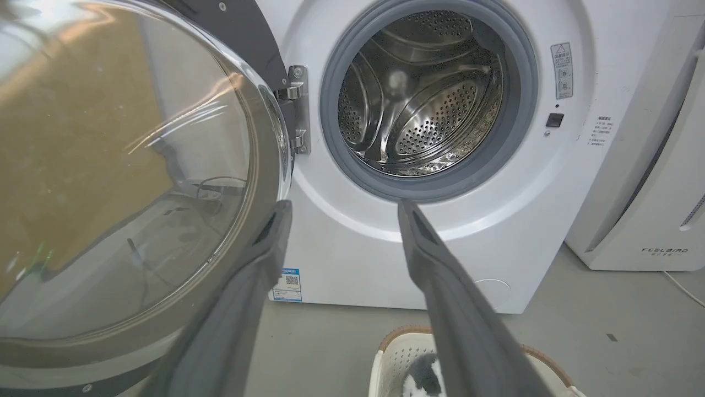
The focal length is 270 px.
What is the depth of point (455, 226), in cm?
52.1
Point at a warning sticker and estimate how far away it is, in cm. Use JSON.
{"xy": [562, 48], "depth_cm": 36.5}
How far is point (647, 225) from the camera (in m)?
0.662
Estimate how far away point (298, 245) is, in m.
0.549
